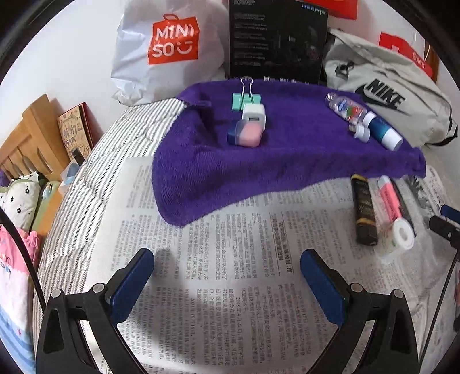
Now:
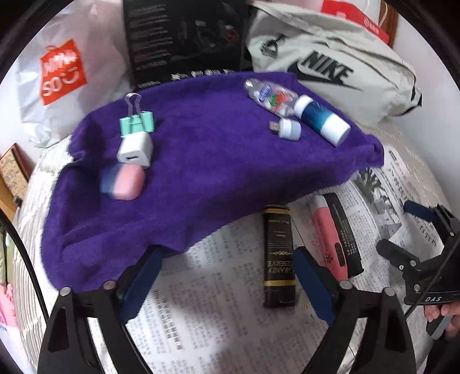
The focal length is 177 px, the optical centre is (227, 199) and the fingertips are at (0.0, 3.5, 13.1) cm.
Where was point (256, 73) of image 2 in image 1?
[332, 90]
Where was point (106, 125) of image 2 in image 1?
[216, 96]
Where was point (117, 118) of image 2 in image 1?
[228, 93]
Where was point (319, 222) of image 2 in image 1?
[386, 193]
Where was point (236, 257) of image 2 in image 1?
[336, 202]
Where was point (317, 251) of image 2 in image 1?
[385, 214]
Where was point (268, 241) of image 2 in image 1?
[357, 194]
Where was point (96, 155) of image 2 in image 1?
[211, 113]
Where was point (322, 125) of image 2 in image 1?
[383, 135]
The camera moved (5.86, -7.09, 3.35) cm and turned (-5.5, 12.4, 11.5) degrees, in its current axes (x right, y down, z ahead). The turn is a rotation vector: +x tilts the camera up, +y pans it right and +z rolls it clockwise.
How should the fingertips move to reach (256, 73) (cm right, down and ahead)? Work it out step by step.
In image 1: (332, 90)
Lens distortion: too large to triangulate
Depth by eye ≈ 23.2 cm
Right of the camera ≈ 4.7 cm
Down from the camera ≈ -20.6 cm
From the fingertips = (right, down, depth) − fingertips = (4.7, -20.6, 23.2) − (0.0, 3.5, 13.1) = (4.7, -24.1, 10.1) cm
Between the fingers? no
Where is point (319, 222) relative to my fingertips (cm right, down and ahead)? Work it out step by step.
In image 1: (386, 193)
Lens distortion: too large to triangulate
Depth by eye ≈ 13.0 cm
Right of the camera ≈ 7.5 cm
Down from the camera ≈ 1.8 cm
From the fingertips = (right, down, depth) − fingertips = (7.5, 1.8, 13.0) − (0.0, 3.5, 13.1) = (7.5, -1.7, -0.1) cm
Between the fingers? no
